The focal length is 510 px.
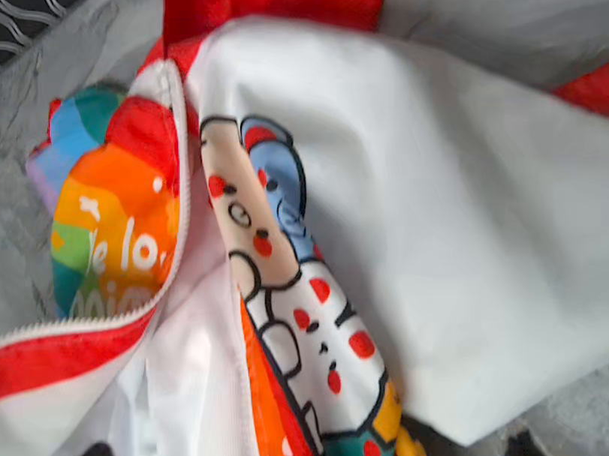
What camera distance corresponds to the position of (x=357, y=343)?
22.8 cm

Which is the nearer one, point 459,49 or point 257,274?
point 257,274

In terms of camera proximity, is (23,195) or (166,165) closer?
(166,165)

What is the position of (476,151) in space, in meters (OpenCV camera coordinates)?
(0.074, -0.032, 0.216)

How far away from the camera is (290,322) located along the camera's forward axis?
23.8 centimetres

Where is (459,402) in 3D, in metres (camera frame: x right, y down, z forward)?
(0.065, 0.068, 0.217)

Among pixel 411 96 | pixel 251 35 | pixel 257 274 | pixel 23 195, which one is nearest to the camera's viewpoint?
pixel 411 96

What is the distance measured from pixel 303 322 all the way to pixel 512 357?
9.0 cm

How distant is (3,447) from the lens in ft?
0.907

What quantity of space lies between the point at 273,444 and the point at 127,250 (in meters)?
0.149

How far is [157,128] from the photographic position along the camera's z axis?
306mm

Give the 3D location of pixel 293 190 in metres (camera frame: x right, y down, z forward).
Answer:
(-0.005, -0.018, 0.241)

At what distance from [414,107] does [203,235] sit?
14.6 cm

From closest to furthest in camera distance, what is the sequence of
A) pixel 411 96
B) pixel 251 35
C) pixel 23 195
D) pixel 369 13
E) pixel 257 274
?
pixel 411 96, pixel 257 274, pixel 251 35, pixel 369 13, pixel 23 195

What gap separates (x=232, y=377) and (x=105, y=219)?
0.132 m

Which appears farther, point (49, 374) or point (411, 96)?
point (49, 374)

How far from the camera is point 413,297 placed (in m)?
0.222

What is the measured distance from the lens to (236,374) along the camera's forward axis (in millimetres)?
280

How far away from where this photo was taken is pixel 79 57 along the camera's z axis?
0.519 meters

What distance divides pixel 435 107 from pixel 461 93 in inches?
0.69

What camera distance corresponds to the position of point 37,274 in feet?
1.635

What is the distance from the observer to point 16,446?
0.277m

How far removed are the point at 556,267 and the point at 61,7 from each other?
620 millimetres
